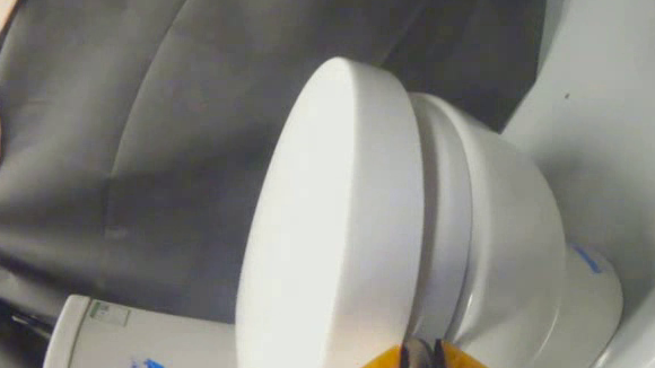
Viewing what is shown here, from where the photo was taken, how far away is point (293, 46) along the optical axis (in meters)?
0.62

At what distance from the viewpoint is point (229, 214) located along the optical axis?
75.8 centimetres

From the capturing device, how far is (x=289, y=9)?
58.4 cm

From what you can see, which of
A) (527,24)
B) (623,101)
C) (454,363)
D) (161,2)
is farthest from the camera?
(527,24)

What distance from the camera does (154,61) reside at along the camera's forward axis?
0.59m

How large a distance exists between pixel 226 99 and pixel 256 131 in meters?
0.09

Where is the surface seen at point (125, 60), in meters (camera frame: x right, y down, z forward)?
(-0.391, -0.264, 0.583)

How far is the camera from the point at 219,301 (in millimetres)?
851

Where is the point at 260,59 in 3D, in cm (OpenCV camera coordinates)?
(-12.9, -25.2, 62.2)

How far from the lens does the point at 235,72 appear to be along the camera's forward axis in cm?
62.8

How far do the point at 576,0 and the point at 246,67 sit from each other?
744mm

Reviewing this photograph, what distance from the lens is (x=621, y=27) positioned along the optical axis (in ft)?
1.60

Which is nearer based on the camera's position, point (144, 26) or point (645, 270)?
point (645, 270)

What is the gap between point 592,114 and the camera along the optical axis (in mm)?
524

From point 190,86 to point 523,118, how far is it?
2.193 feet

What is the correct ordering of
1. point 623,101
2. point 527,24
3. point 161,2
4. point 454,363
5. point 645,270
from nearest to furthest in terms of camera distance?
point 454,363
point 645,270
point 623,101
point 161,2
point 527,24

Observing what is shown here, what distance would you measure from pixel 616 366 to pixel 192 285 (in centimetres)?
85.7

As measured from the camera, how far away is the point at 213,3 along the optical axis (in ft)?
1.85

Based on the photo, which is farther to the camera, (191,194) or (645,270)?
(191,194)

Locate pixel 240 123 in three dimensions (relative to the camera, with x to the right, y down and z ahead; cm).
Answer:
(-16.4, -12.8, 67.2)

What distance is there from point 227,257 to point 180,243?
4.53 inches

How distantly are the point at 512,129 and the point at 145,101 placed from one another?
0.75m

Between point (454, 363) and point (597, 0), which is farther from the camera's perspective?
point (597, 0)
